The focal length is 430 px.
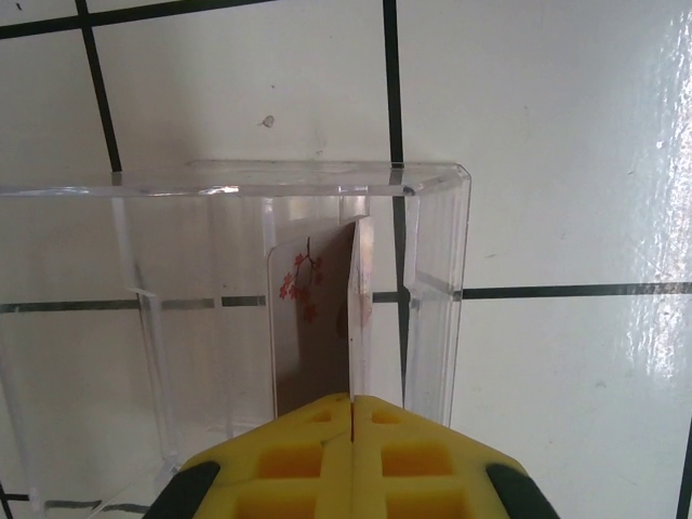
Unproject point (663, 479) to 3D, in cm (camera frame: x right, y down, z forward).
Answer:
(11.8, 8.0, 15.7)

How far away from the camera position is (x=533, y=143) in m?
0.132

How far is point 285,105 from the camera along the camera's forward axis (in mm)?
139

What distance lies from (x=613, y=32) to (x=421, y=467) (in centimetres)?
12.8

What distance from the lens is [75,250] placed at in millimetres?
164

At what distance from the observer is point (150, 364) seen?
17.4cm

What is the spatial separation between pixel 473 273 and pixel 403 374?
0.046m

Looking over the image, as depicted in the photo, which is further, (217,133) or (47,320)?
(47,320)

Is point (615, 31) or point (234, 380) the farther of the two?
point (234, 380)

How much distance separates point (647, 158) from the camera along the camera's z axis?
0.421 ft

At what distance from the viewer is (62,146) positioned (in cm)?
15.4

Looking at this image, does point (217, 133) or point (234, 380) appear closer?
point (217, 133)

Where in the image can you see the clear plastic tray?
(433, 216)

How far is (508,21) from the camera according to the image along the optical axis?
12.3 centimetres

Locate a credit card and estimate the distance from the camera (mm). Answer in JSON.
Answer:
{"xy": [319, 314], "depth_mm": 109}

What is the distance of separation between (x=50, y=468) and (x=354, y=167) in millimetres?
200

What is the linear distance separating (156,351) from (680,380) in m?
0.193

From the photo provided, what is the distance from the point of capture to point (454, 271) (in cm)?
14.5

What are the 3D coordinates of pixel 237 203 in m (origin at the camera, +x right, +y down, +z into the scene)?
(-0.037, -0.020, 0.150)
